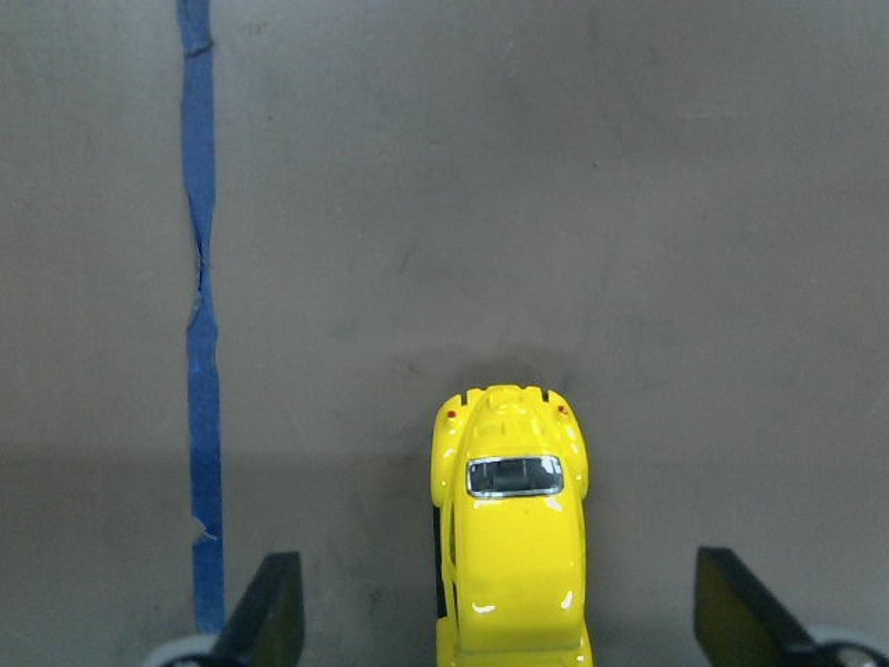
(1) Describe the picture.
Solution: A yellow toy car sits on a plain grey-brown surface between two dark gripper fingers, with a strip of blue tape to its left.
(2) Is the car at <511, 556> left or right of the gripper, and by how much in millimeters?
Solution: right: 3 mm
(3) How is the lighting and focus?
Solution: The lighting is somewhat dim, and the middle of the view is fairly sharp while the gripper tips at the bottom are blurry.
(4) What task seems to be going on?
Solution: Possibly picking up or moving a toy car
